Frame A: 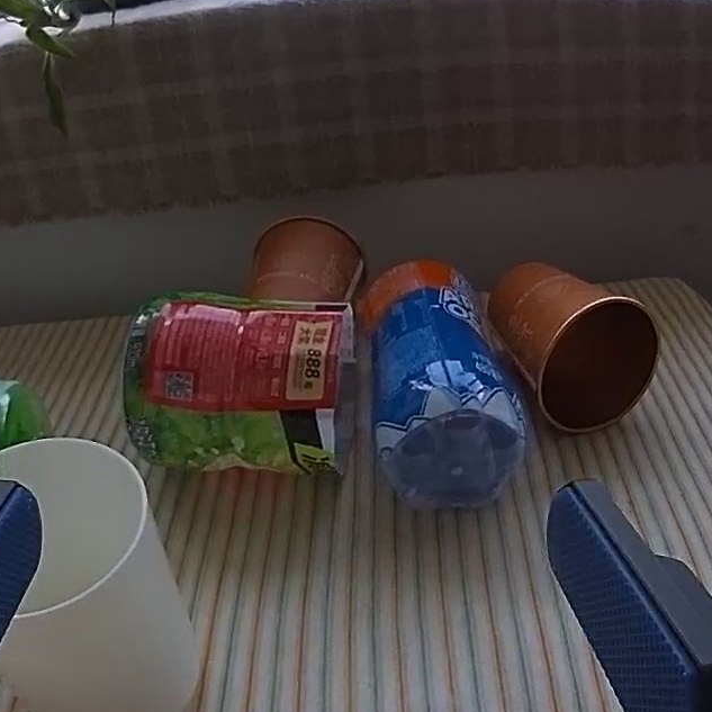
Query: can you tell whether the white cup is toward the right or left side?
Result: left
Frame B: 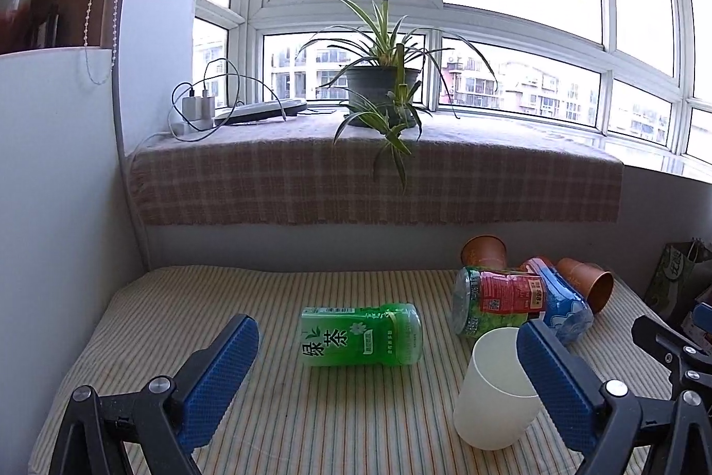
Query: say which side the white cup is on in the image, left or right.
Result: right
